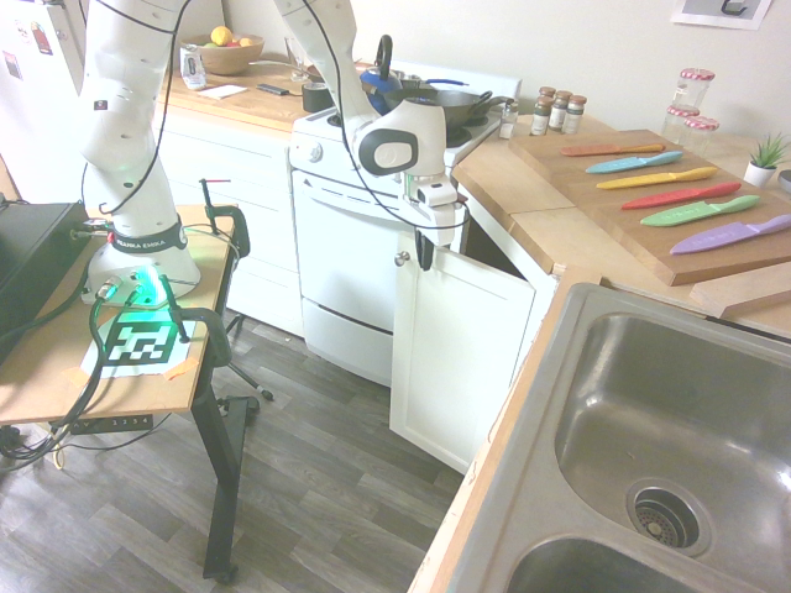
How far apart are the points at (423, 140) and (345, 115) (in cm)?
16.5
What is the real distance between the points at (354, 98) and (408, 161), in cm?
16.8
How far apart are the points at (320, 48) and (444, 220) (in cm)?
35.9
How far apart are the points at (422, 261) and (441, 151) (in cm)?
24.3
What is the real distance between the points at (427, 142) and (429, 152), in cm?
1.9
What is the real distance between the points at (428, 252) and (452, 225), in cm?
12.6
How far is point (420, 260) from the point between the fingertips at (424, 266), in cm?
2.2
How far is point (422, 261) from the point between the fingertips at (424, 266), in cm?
2.4
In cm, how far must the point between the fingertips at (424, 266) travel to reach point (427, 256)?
3.3
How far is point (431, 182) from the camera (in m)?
0.928
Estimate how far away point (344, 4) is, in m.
0.726
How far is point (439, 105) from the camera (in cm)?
88.1
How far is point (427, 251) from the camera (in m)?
1.038
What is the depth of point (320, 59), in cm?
78.8
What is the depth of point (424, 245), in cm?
102.4
